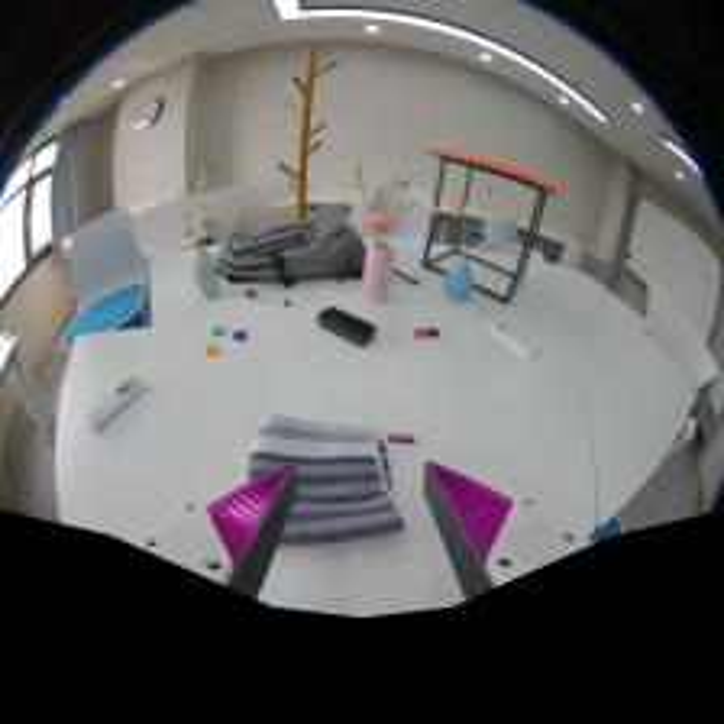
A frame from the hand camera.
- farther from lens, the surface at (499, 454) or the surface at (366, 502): the surface at (499, 454)
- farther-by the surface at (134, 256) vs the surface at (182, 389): 39.7 cm
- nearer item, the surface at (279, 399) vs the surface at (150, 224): the surface at (279, 399)
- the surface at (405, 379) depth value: 53.8 cm
